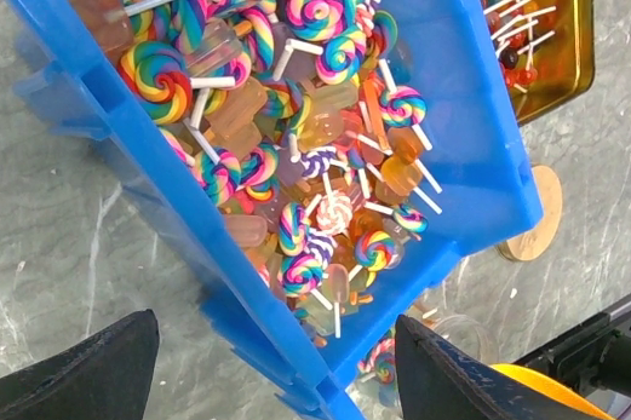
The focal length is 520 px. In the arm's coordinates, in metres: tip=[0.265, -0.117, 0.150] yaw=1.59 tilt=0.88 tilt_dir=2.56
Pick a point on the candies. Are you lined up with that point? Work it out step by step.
Candies: pixel (292, 128)
Spot straight below the gripper: (125, 252)
Gap right in the picture ≈ 0.059 m
Gap up in the picture ≈ 0.061 m
Picture right, in the arm's axes = (cos(yaw), sin(yaw)) = (cos(1.59), sin(1.59)) = (-0.019, 1.000)
Picture up, in the arm's axes = (-sin(yaw), cos(yaw)) = (-1.000, -0.019)
Move = gap right × picture right + gap up × picture up = 0.059 × (-0.019, 1.000) + 0.061 × (-1.000, -0.019) = (-0.062, 0.058) m
Goal = tip + move = (0.265, -0.117) + (-0.062, 0.058) = (0.203, -0.059) m
Length of the move = √((-0.062)² + 0.058²) = 0.085 m
Lined up (within 0.02 m)? 0.085 ≥ 0.02, so no
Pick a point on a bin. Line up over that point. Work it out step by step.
Bin: pixel (463, 153)
Spot straight below the gripper: (125, 252)
Gap right in the picture ≈ 0.144 m
Gap up in the picture ≈ 0.051 m
Picture right, in the arm's axes = (cos(yaw), sin(yaw)) = (cos(1.59), sin(1.59)) = (-0.019, 1.000)
Picture up, in the arm's axes = (-sin(yaw), cos(yaw)) = (-1.000, -0.019)
Move = gap right × picture right + gap up × picture up = 0.144 × (-0.019, 1.000) + 0.051 × (-1.000, -0.019) = (-0.054, 0.143) m
Goal = tip + move = (0.265, -0.117) + (-0.054, 0.143) = (0.211, 0.026) m
Length of the move = √((-0.054)² + 0.143²) = 0.153 m
Already lined up (within 0.02 m)? 0.153 ≥ 0.02, so no
